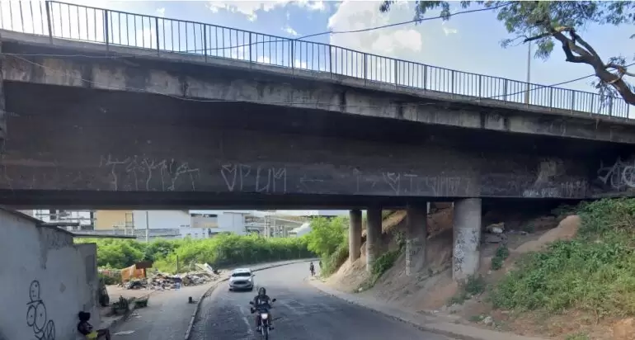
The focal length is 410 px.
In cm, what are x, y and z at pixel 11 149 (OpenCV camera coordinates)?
(-651, -43, 874)

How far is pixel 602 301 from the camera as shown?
395 inches

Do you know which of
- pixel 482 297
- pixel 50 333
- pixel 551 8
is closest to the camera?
pixel 50 333

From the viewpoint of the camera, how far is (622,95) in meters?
10.9

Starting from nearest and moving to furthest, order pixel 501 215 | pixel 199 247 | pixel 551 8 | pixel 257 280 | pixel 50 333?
pixel 50 333 → pixel 551 8 → pixel 501 215 → pixel 257 280 → pixel 199 247

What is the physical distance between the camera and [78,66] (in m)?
8.57

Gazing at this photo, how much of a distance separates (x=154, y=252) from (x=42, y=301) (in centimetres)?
4571

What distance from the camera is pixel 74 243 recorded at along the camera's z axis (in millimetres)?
12438

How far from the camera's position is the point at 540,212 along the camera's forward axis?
771 inches

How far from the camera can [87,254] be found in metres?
14.2

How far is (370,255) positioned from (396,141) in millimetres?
14397

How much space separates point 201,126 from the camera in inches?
424

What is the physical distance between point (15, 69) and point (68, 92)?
3.20 ft

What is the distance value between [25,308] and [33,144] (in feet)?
11.3

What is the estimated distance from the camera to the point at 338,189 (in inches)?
484

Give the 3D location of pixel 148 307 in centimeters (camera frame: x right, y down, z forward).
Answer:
(-840, 680, 2039)

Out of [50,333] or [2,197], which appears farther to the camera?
[2,197]

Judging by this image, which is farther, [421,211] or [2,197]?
[421,211]

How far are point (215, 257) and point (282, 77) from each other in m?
45.4

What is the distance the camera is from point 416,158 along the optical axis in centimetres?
1380

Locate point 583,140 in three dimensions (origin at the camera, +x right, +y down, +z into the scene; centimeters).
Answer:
(1032, -114, 1596)

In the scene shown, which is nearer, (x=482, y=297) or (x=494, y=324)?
(x=494, y=324)

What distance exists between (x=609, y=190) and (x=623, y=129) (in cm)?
285
